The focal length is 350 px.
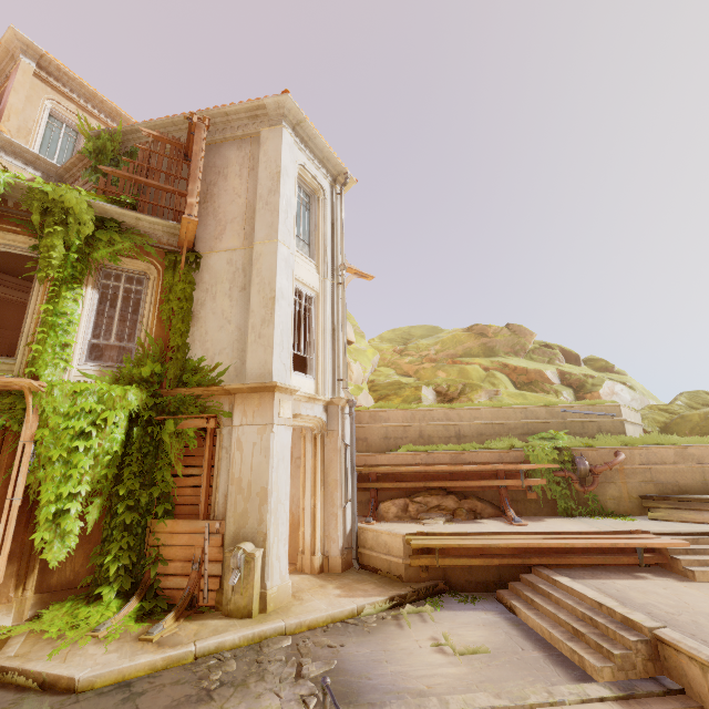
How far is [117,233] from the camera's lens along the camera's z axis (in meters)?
9.04

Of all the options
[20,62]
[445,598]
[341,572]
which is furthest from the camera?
[20,62]

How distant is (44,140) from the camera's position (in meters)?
13.0

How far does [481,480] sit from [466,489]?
24.8 inches

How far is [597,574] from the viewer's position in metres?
7.54

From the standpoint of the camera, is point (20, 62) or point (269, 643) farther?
point (20, 62)

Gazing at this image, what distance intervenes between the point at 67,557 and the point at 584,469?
13.3 m

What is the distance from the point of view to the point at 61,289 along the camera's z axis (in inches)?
323

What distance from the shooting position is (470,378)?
2098 centimetres

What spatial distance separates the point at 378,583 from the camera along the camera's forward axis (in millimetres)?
8336

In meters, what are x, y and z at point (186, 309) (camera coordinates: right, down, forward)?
(-4.40, -1.18, 9.29)

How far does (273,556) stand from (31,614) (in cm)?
476

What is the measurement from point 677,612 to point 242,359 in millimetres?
9445

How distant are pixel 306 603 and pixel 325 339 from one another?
6.62 metres

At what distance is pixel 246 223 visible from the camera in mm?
9898

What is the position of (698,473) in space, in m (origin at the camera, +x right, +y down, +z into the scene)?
(10.02, 3.47, 10.33)

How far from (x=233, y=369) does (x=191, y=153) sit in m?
6.65

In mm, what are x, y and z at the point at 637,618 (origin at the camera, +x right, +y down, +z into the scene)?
(4320, 4032, 5410)

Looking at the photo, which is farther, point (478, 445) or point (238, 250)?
point (478, 445)

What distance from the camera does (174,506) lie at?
803cm

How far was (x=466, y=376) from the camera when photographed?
69.6ft

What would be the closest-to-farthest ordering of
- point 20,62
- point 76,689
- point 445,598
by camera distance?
point 76,689
point 445,598
point 20,62

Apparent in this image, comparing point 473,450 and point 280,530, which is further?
point 473,450
